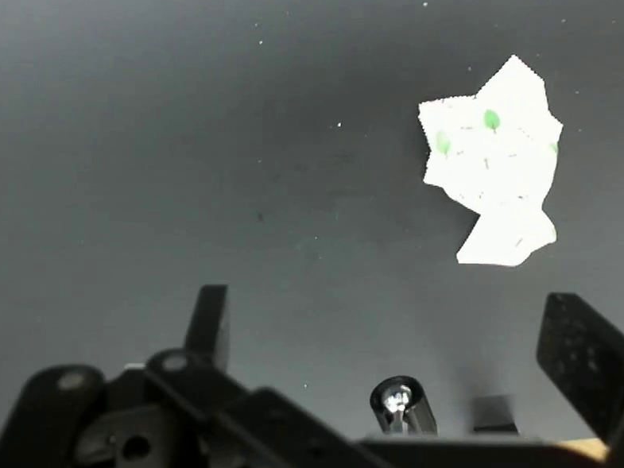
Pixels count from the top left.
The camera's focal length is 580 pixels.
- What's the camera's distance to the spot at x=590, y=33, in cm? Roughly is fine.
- 44 centimeters.
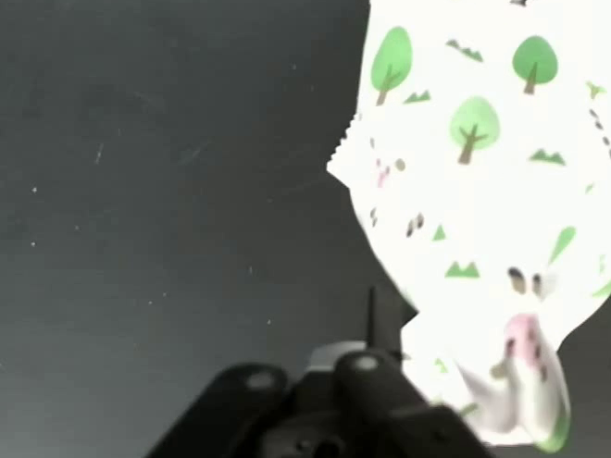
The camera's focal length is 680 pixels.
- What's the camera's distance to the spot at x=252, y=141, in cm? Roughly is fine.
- 23 centimeters.
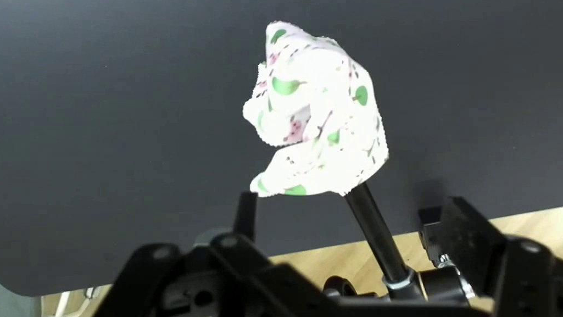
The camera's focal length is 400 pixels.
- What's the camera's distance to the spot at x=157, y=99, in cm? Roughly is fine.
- 52 centimeters.
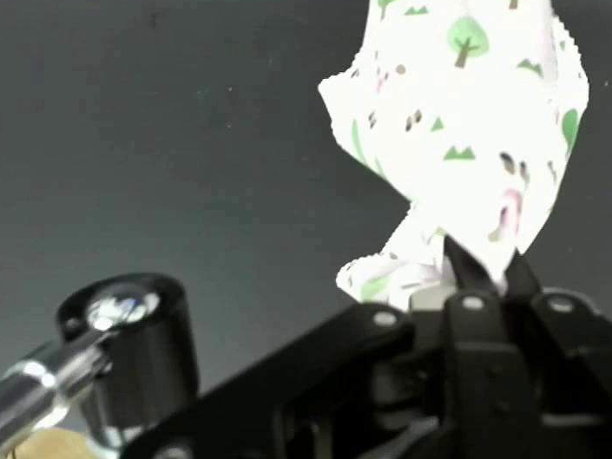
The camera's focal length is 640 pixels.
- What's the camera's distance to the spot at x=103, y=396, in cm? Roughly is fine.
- 16 centimeters.
